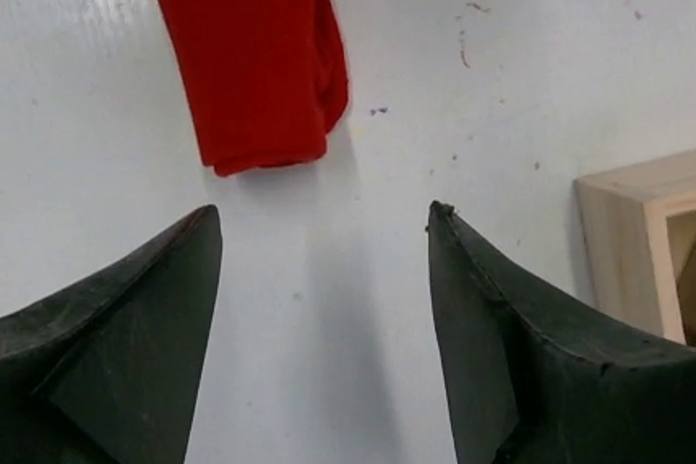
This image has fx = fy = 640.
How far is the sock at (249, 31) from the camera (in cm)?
21.5
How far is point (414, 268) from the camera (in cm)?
24.0
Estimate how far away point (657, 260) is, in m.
0.194
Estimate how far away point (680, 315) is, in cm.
19.6
